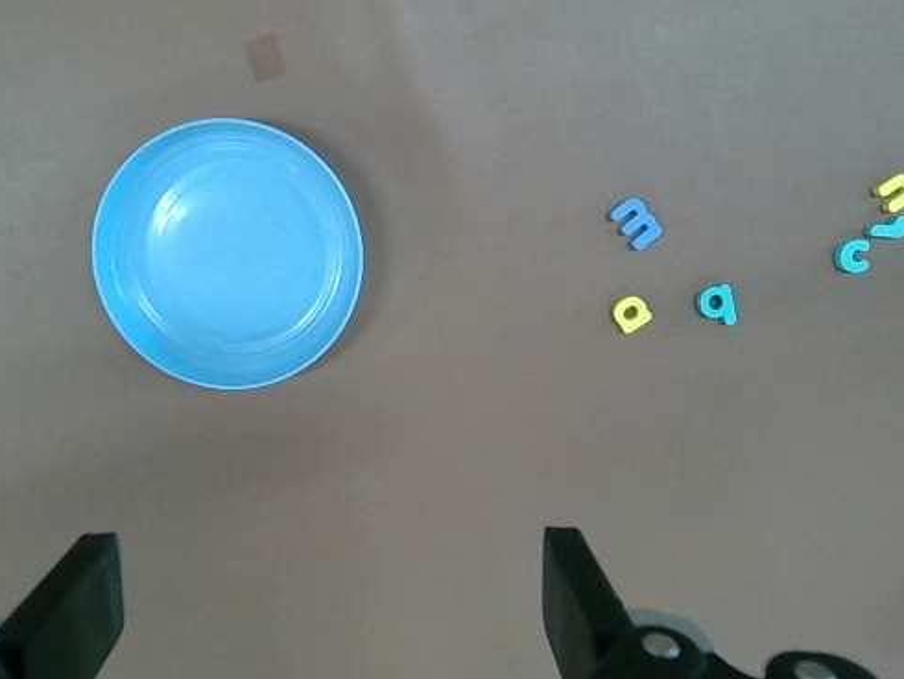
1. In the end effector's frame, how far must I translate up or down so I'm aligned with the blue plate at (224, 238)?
55 millimetres up
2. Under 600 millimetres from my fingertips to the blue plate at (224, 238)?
yes
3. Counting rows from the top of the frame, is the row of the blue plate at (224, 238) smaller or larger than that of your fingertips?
smaller
